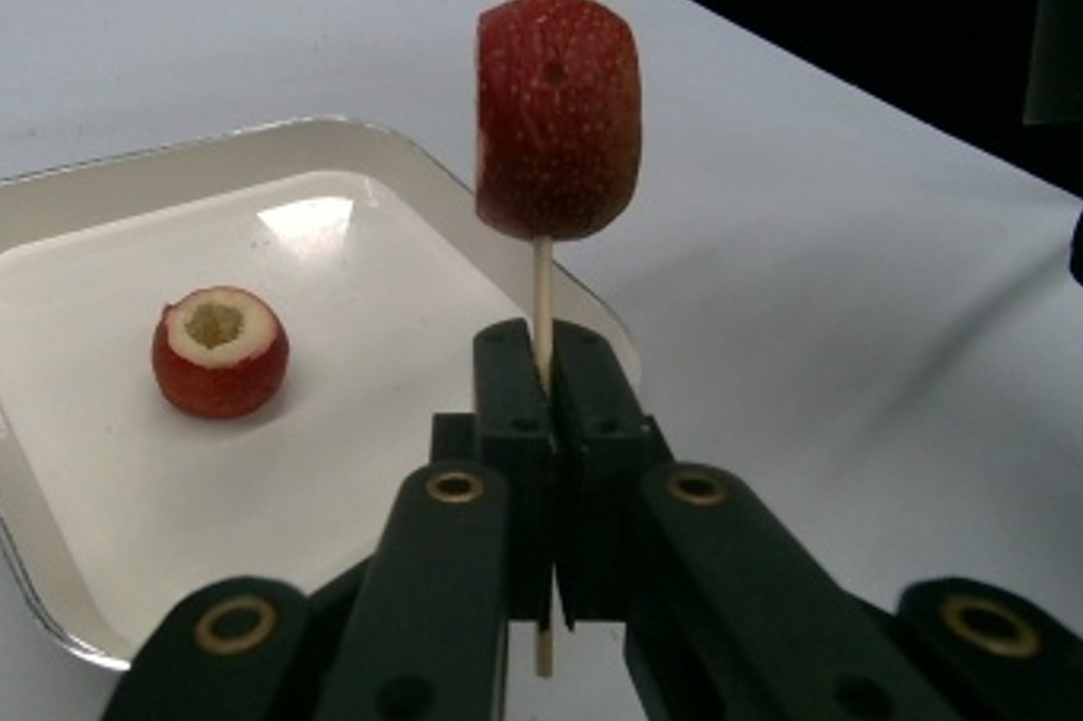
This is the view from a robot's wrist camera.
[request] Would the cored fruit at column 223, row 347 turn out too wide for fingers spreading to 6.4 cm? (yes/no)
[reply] No.
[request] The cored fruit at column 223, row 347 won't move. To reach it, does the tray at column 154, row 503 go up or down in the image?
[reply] Up.
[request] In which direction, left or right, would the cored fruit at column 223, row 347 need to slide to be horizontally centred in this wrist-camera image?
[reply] Right.
